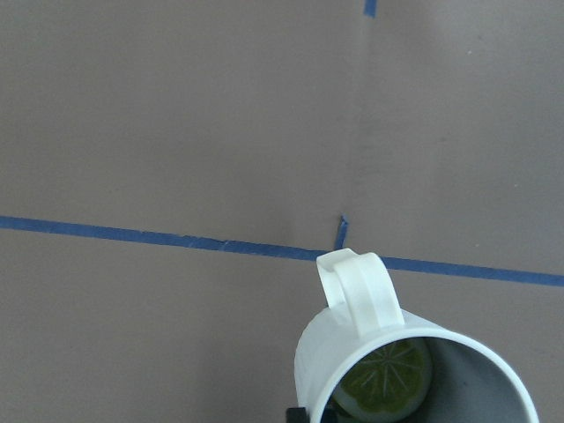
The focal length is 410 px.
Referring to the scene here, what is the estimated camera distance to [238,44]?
0.34 meters

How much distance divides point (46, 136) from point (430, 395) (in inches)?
13.20

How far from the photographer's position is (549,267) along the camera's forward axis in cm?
35.9

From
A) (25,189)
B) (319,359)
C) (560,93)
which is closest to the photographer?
(319,359)

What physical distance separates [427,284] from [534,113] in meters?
0.18

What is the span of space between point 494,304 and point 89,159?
366 mm

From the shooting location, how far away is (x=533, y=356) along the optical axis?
35.8 cm

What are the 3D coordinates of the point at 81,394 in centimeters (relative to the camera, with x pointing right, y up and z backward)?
(-16.6, -15.0, -33.9)

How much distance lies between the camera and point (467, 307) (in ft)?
1.17

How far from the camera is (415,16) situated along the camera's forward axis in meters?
0.35

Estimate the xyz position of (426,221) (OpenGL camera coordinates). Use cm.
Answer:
(12.4, -0.7, -35.3)

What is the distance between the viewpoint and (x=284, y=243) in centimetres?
34.7

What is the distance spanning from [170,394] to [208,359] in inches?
1.67

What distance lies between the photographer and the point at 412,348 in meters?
0.20

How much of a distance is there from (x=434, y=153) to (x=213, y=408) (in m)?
0.29

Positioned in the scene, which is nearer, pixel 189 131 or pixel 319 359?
pixel 319 359

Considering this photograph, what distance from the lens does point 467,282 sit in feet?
1.17

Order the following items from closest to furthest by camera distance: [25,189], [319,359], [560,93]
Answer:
[319,359] → [25,189] → [560,93]

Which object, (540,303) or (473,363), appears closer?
(473,363)

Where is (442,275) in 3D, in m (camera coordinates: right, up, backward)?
(0.138, -0.053, -0.354)

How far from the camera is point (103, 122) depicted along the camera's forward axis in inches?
13.31

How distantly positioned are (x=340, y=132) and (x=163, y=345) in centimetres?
23.2
